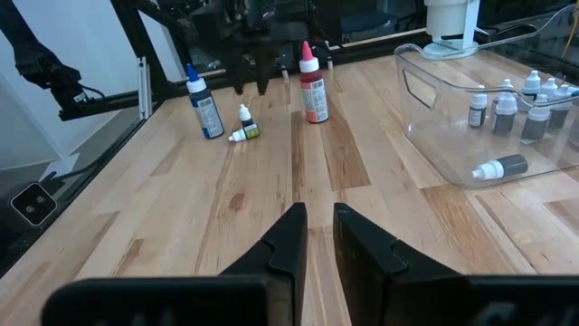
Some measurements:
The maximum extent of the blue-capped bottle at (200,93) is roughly 12 centimeters.
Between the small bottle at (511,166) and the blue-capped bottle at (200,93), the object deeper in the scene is the blue-capped bottle.
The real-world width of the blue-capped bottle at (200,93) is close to 3 centimeters.
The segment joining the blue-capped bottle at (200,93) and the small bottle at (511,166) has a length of 41 centimeters.
